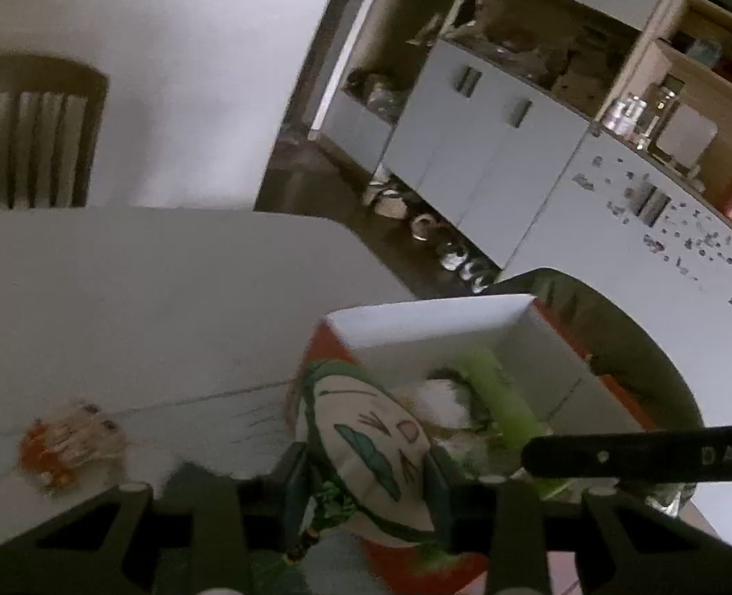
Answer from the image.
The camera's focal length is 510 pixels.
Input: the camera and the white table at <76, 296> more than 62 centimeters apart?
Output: No
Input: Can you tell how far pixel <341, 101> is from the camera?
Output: 295.3 centimeters
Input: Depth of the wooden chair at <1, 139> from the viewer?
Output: 84.4 centimeters
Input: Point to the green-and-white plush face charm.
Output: <375, 453>
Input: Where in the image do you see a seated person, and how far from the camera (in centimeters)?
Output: Not in this picture
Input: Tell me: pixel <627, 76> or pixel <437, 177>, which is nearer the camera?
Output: Pixel <627, 76>
